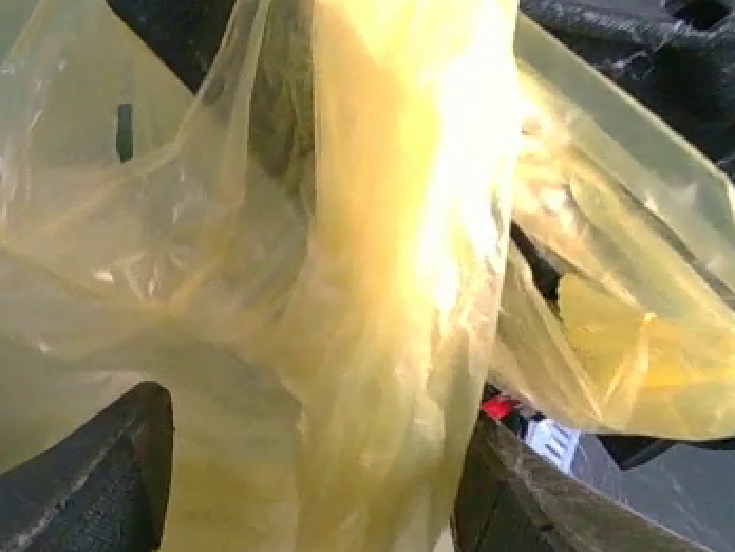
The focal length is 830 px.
1. What's nearer the camera in this picture, pixel [85, 498] or pixel [622, 362]?
Pixel [85, 498]
2. How far does pixel [347, 540] lie from the point of view of this shot?
115 mm
3. Tell me the distance from the viewpoint to pixel [613, 111].
112 mm
